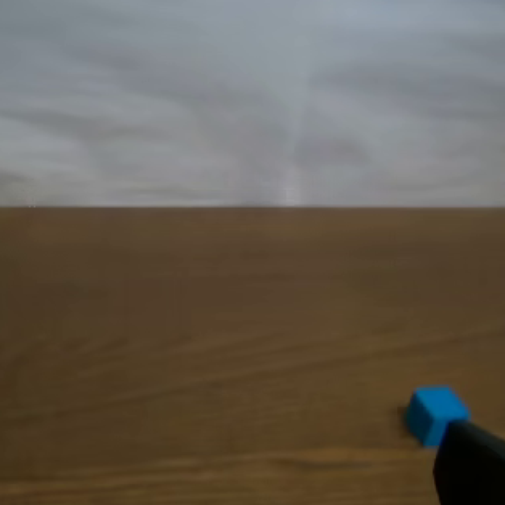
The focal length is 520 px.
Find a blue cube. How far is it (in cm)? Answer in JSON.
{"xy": [436, 409], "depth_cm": 34.0}
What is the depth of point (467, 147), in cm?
68.3
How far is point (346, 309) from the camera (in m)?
0.481
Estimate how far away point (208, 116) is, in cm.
61.0
